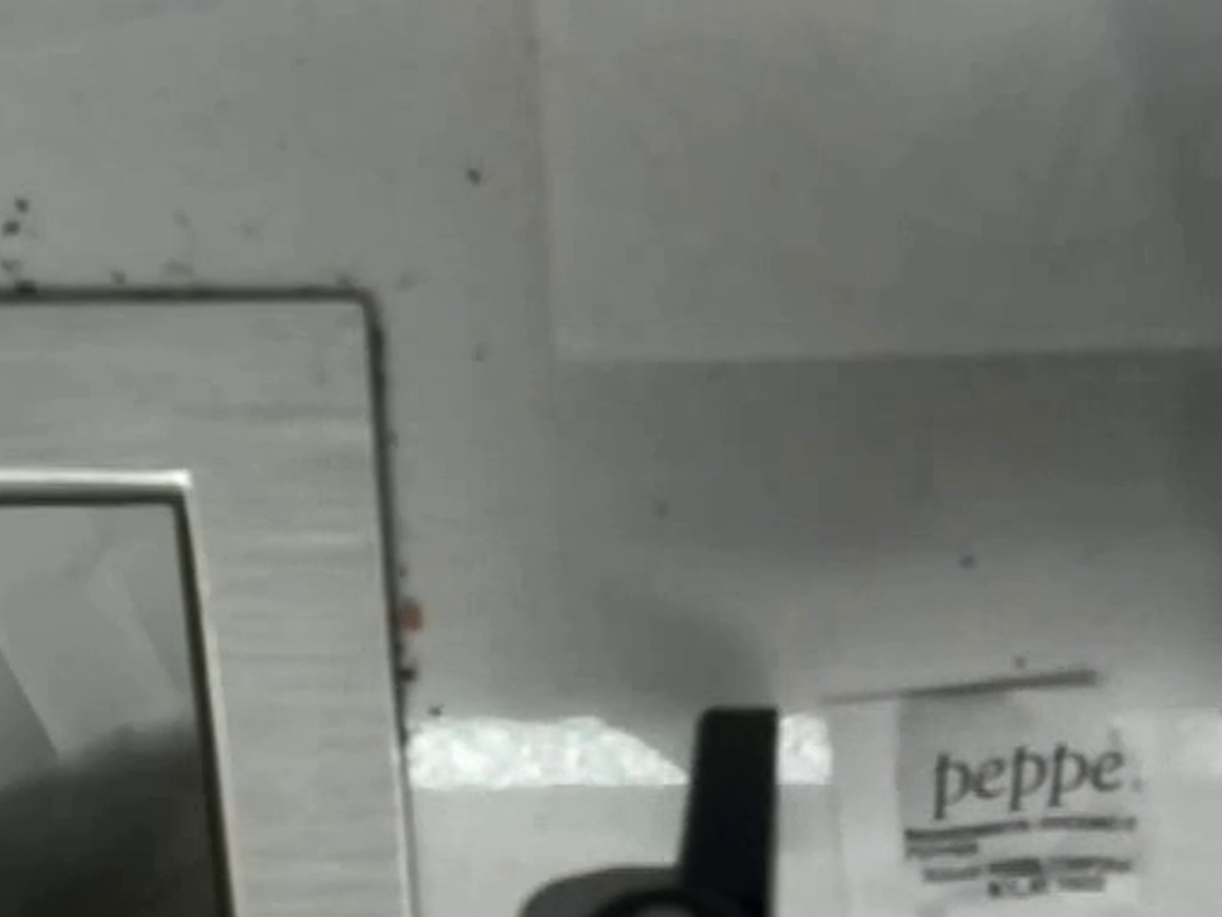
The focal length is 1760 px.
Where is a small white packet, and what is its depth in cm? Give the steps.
Pixel: (987, 776)
Edges: (842, 829), (1141, 798)
Size in pixels = sqrt((1141 - 842)^2 + (829 - 798)^2) = 301 px
True size ≈ 3.0 cm
Depth = focal length * true size / size in pixels = 1760 * 3.0 / 301 = 17.5 cm
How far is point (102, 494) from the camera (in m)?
0.158
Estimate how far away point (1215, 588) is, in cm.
16.6
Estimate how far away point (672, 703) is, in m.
0.168
